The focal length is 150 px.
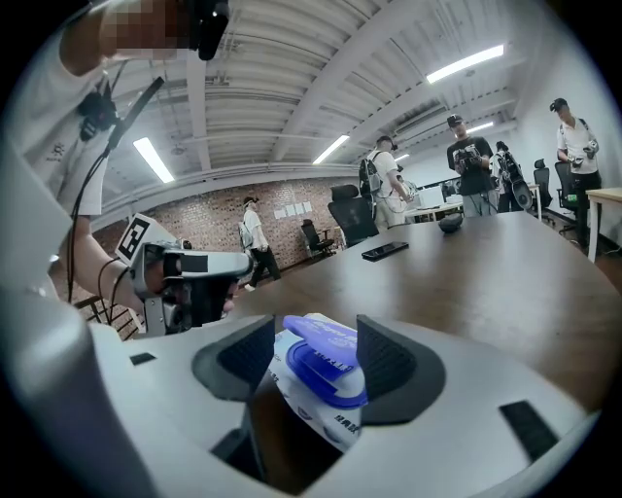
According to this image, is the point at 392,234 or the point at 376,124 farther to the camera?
the point at 376,124

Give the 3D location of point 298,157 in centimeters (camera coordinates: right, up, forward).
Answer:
(-38.0, 256.5, 386.7)

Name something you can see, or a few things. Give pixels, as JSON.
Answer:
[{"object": "table", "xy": [457, 258]}, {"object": "lid", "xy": [326, 337]}]

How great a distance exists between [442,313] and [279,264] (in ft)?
12.413

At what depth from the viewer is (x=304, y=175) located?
410.7 cm

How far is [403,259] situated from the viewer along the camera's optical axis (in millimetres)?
376

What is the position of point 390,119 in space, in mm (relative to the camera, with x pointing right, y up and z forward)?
(1586, 2567, 2215)

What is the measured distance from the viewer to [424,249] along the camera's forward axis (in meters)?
0.388

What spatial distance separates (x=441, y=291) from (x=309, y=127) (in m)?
3.611

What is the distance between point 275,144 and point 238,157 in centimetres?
94.6

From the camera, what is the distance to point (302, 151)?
3573 millimetres

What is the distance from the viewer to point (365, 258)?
488mm

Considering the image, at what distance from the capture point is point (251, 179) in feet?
11.008

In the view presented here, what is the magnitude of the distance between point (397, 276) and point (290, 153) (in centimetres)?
418.4

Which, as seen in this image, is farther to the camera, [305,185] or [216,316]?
[305,185]

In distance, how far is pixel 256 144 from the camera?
274.3cm

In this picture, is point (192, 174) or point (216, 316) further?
point (192, 174)

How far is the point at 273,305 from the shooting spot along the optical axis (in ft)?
1.123
